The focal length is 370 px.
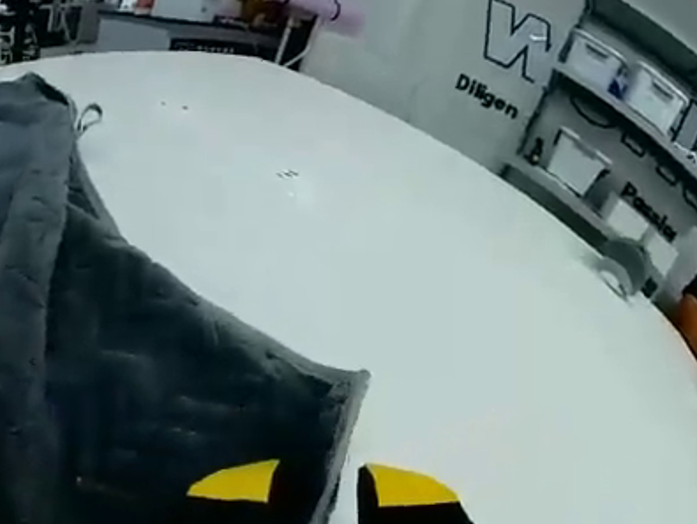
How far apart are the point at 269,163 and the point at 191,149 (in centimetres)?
8.2

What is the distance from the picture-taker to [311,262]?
259 mm

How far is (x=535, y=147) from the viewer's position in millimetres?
2176

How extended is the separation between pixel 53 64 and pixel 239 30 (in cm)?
190.1

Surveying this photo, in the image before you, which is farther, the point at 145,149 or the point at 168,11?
the point at 168,11

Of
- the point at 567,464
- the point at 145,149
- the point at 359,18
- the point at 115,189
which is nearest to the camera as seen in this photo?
the point at 567,464

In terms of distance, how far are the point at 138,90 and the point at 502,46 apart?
8.653 feet

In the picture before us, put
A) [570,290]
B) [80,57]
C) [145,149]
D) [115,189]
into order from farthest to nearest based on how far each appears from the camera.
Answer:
[80,57] > [570,290] > [145,149] > [115,189]

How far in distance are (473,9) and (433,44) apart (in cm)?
44.6

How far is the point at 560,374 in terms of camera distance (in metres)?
0.269

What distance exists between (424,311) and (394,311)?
2.7 cm

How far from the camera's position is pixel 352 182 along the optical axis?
1.320 ft

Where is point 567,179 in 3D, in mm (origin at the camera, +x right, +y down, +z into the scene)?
(1313, -513, 1913)

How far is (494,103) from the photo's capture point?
94.27 inches

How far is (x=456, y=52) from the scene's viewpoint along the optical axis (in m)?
2.366

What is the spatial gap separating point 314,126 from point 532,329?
16.35 inches

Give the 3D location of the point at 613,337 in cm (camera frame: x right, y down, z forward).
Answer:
(33.8, 8.9, 37.7)

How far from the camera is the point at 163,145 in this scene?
1.067 ft

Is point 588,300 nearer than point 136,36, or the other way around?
point 588,300

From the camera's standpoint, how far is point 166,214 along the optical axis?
24.0 cm

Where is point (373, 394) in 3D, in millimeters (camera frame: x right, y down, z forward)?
(14, 70, 187)

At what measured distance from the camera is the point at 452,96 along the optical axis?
8.225 ft

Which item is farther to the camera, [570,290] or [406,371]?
[570,290]
